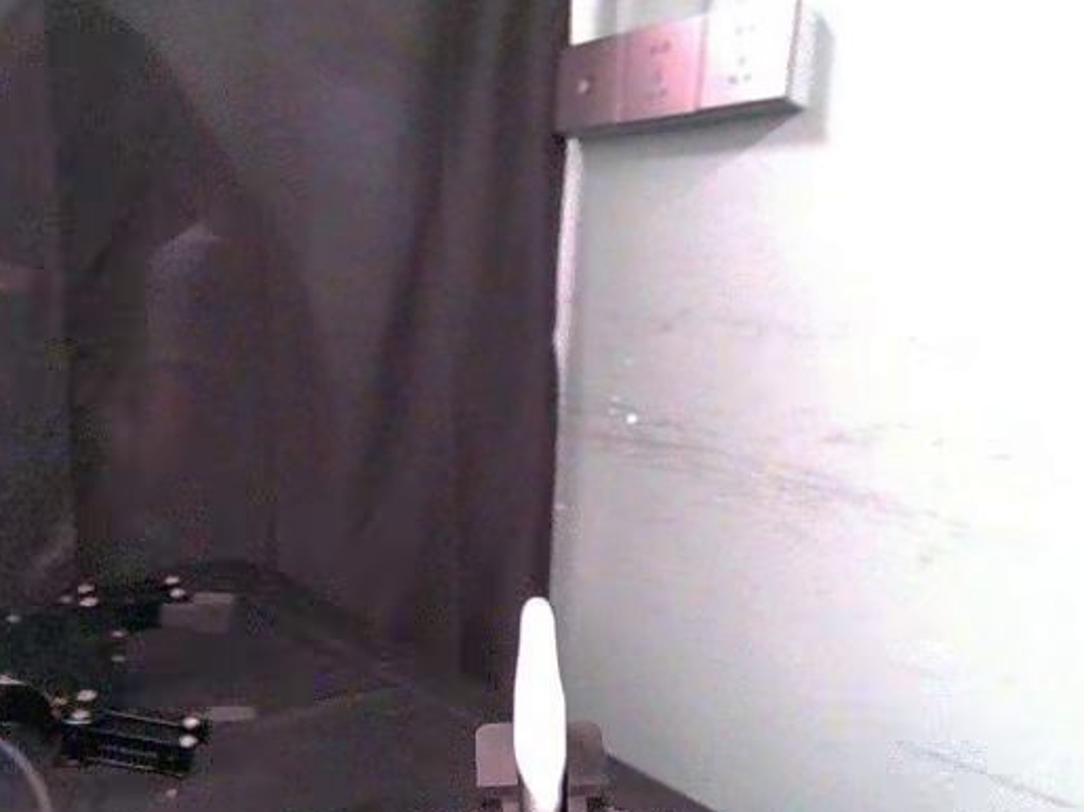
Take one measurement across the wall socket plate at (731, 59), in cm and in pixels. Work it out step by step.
Actual size: about 9.3 cm
Edges: (682, 21), (692, 121)
Size in pixels = sqrt((692 - 682)^2 + (121 - 21)^2) = 100 px
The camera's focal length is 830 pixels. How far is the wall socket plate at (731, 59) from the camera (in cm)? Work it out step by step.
Distance = focal length * actual size / size in pixels = 830 * 9.3 / 100 = 77.2 cm
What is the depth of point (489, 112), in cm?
87.8
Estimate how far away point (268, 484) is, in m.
0.883
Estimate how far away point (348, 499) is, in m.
0.907
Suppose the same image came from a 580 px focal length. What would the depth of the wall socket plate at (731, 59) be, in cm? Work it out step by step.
Distance = focal length * actual size / size in pixels = 580 * 9.3 / 100 = 53.9 cm
